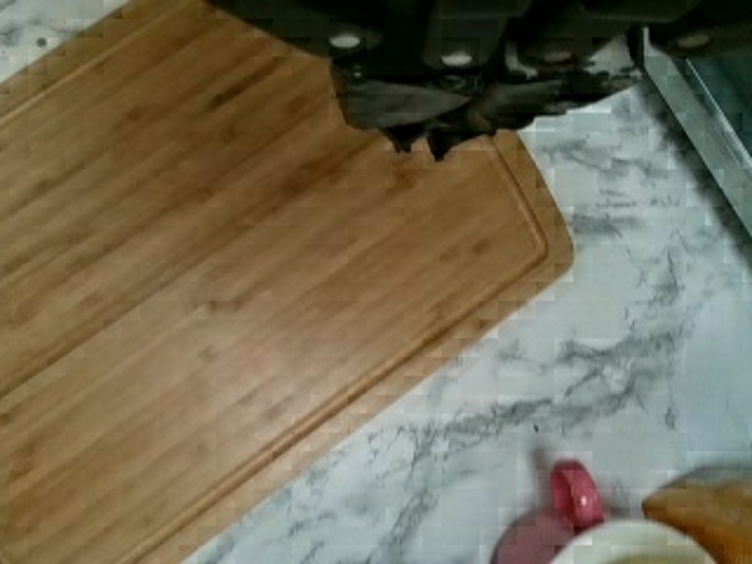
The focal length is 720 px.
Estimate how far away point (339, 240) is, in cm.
44.6
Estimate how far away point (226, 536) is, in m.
0.433
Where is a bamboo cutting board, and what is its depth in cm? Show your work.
Pixel: (137, 283)
Opposite edges: (44, 59), (308, 462)
Apparent size = sqrt((308 - 44)^2 + (462 - 59)^2) = 482 px
Actual size ≈ 29.7 cm
Depth = focal length * actual size / apparent size = 720 * 29.7 / 482 = 44.4 cm
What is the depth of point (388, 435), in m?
0.449
